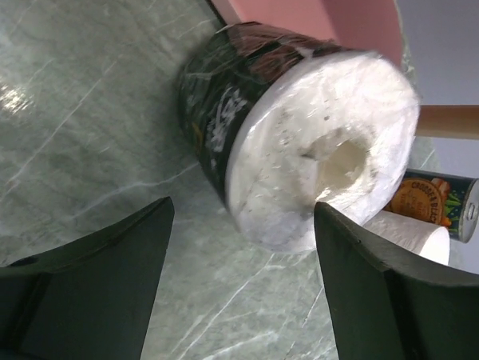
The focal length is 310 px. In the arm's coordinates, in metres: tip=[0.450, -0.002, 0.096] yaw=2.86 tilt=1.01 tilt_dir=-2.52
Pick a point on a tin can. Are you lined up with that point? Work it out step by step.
Tin can: at (445, 200)
Going straight down, the gripper lands at: (242, 207)
Gap right in the picture ≈ 0.281 m
Gap up in the picture ≈ -0.044 m, ignoring height (the point only appears above the landing spot because of the viewpoint)
Picture right, in the arm's axes = (cos(yaw), sin(yaw)) = (cos(2.86), sin(2.86)) = (-0.961, 0.278)
Picture up, in the arm's axes = (-sin(yaw), cos(yaw)) = (-0.278, -0.961)
Move = gap right × picture right + gap up × picture up = 0.281 × (-0.961, 0.278) + (-0.044) × (-0.278, -0.961) = (-0.258, 0.120) m
Target = tip + move = (0.450, -0.002) + (-0.258, 0.120) = (0.192, 0.118) m
Length of the move = √((-0.258)² + 0.120²) = 0.285 m
Lined up (within 0.02 m)? 0.285 ≥ 0.02, so no
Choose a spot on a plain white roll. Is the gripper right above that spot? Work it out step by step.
Plain white roll: at (426, 239)
Going straight down, the gripper lands at: (242, 207)
Gap right in the picture ≈ 0.207 m
Gap up in the picture ≈ -0.066 m
Picture right, in the arm's axes = (cos(yaw), sin(yaw)) = (cos(2.86), sin(2.86)) = (-0.961, 0.278)
Picture up, in the arm's axes = (-sin(yaw), cos(yaw)) = (-0.278, -0.961)
Move = gap right × picture right + gap up × picture up = 0.207 × (-0.961, 0.278) + (-0.066) × (-0.278, -0.961) = (-0.181, 0.121) m
Target = tip + move = (0.450, -0.002) + (-0.181, 0.121) = (0.269, 0.119) m
Length of the move = √((-0.181)² + 0.121²) = 0.218 m
Lined up (within 0.02 m)? 0.218 ≥ 0.02, so no
